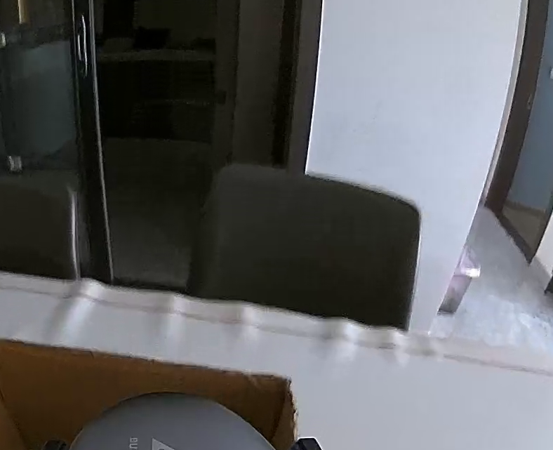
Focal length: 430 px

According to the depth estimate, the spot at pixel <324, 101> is 1.27 m from the camera.
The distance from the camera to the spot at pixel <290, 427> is 0.24 m.
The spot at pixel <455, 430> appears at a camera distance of 0.44 m.
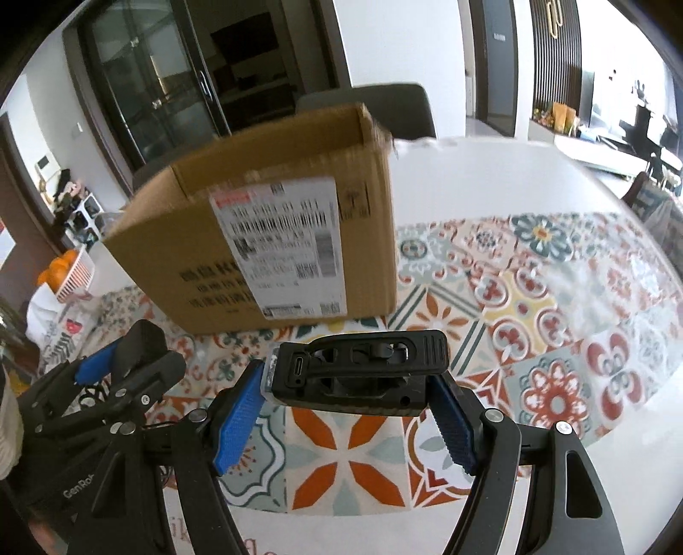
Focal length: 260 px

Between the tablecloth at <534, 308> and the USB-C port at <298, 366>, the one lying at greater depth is the tablecloth.
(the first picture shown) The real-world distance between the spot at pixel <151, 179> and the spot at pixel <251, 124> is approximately 1.41 m.
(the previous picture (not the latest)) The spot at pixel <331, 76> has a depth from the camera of 1.24 m.
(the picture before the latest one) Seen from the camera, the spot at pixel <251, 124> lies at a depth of 1.54 m.
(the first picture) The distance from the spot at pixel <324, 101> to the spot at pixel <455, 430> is 1.03 m.
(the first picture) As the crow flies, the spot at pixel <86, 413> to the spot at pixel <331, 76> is 1.16 m.
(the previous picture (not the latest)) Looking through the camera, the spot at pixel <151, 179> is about 2.75 m away.
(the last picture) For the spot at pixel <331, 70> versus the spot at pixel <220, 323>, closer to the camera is the spot at pixel <220, 323>.
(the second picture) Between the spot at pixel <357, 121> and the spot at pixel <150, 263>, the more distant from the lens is the spot at pixel <357, 121>.
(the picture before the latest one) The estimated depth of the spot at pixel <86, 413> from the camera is 0.28 m.
